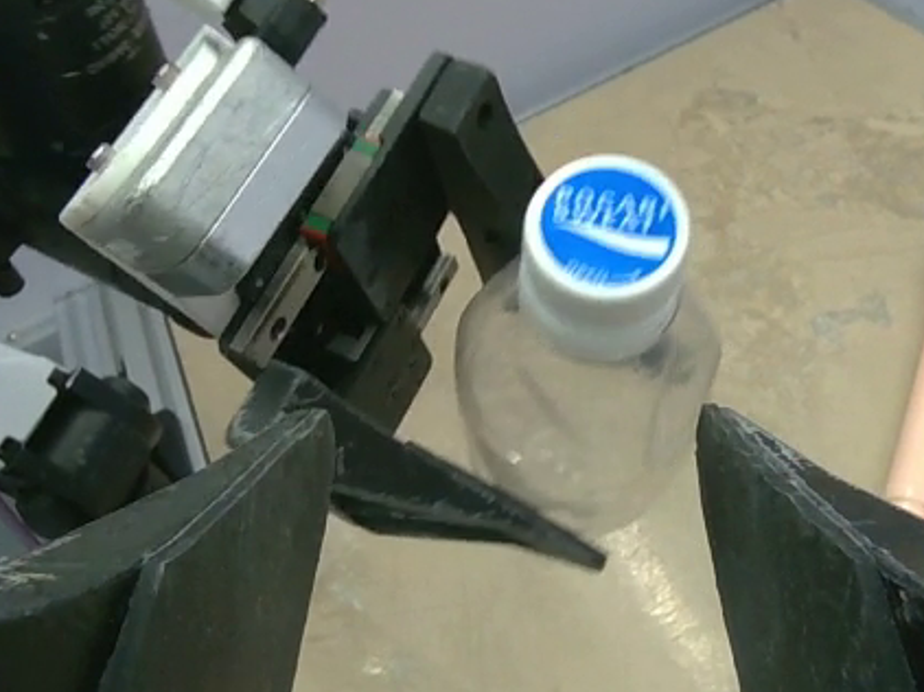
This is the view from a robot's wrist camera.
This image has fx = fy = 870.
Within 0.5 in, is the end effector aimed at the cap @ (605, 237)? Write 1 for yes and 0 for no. 0
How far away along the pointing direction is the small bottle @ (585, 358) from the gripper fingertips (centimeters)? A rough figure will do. That'd be 2 cm.
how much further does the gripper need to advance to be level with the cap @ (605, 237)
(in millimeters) Approximately 25 mm.
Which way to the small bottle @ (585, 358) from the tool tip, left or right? Right, I think.
